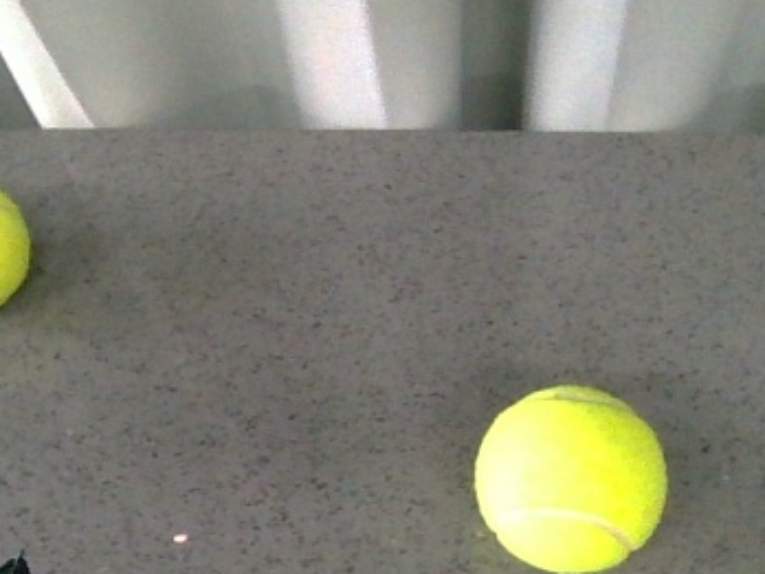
<question>Across, is the ball @ (568, 471) bigger than 4.5 centimetres?</question>
<answer>yes</answer>
<question>How much distance separates the camera from the ball @ (568, 471)?</question>
<answer>29.8 centimetres</answer>
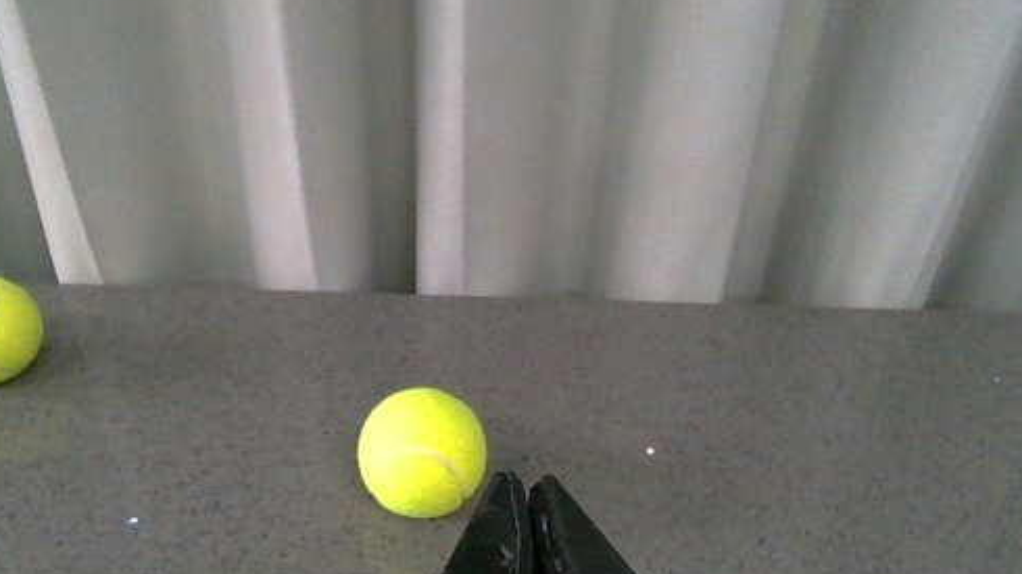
<question>How much distance separates the camera from the ball @ (422, 441)?</question>
<answer>41.7 centimetres</answer>
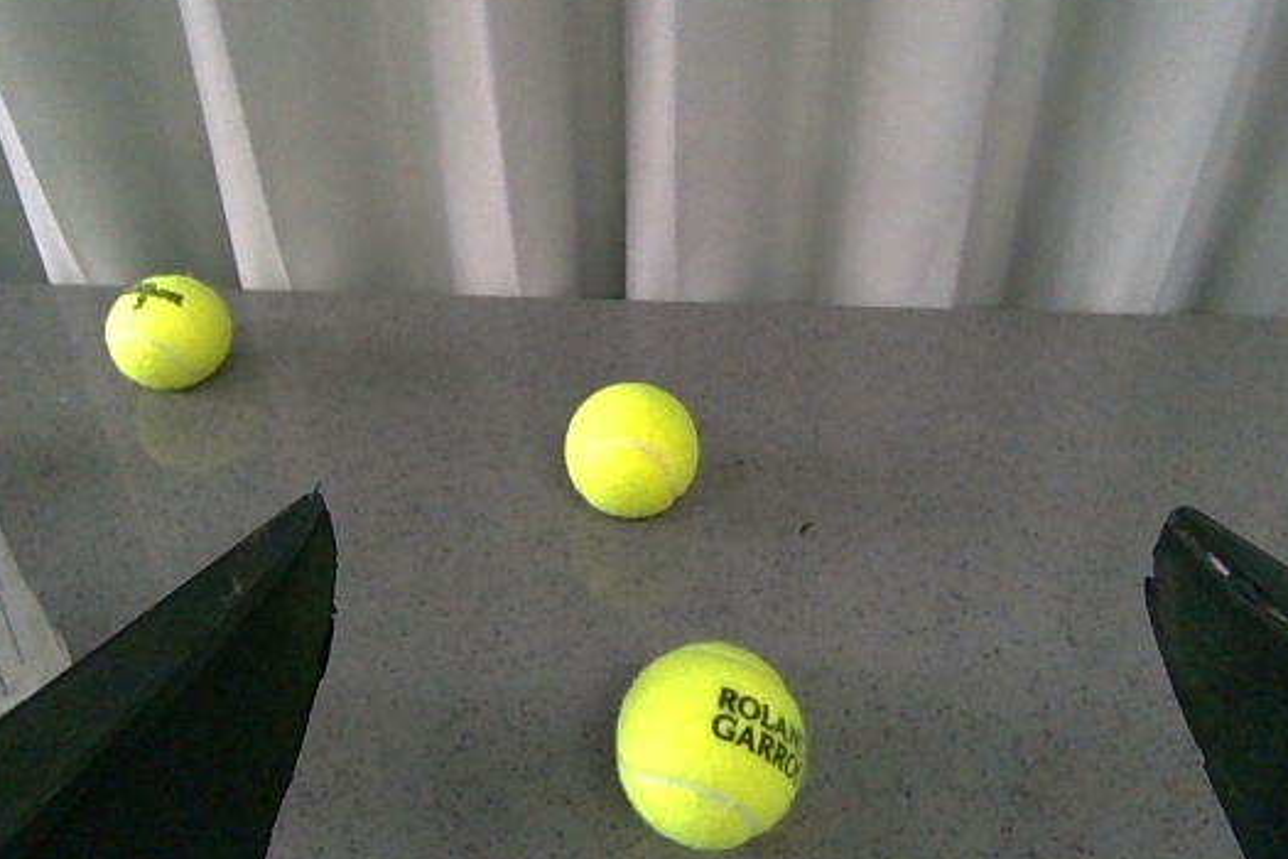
<question>How much distance separates the camera from the ball @ (712, 744)?</question>
<answer>33.0 centimetres</answer>
